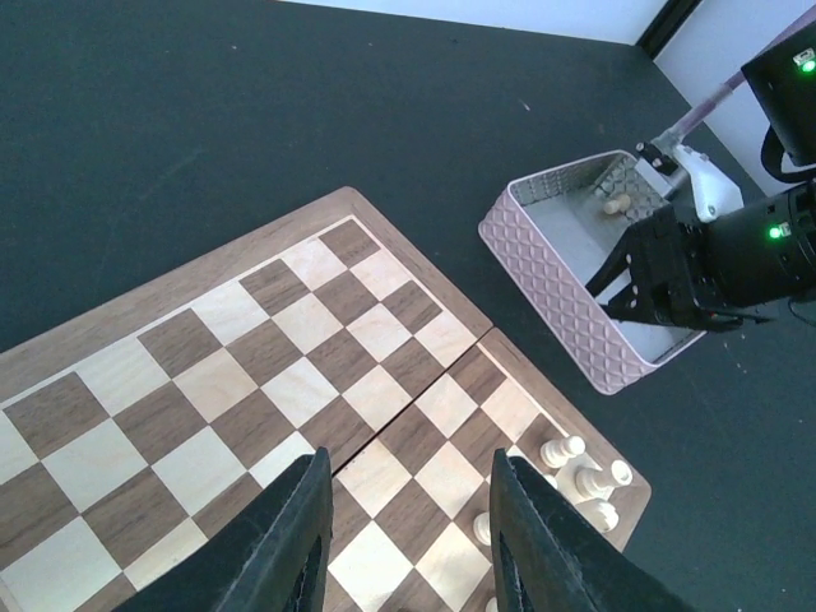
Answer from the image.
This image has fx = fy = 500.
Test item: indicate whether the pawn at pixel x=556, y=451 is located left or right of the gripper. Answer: right
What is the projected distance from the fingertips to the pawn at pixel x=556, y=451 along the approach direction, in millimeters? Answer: around 152mm
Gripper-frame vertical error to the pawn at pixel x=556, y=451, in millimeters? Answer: down 126mm
